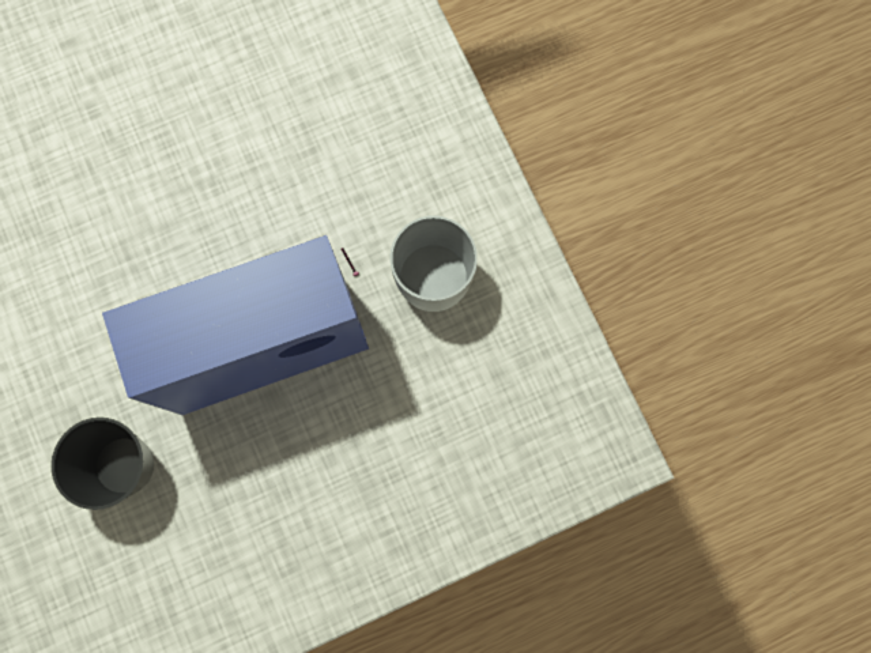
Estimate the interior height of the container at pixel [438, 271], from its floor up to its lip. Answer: Approx. 3.2 inches.
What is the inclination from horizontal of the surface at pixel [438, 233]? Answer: Approx. 86°.
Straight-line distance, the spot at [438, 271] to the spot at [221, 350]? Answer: Approx. 10.8 inches.
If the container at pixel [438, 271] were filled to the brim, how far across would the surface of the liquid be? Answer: Approx. 3.1 inches.
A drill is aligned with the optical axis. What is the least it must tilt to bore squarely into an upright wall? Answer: Approx. 80°.
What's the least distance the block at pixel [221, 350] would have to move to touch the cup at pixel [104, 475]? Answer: Approx. 1.3 inches.
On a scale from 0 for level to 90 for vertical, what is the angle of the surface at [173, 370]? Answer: Approx. 0°.
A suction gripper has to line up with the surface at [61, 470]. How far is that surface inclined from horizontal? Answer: Approx. 80°.
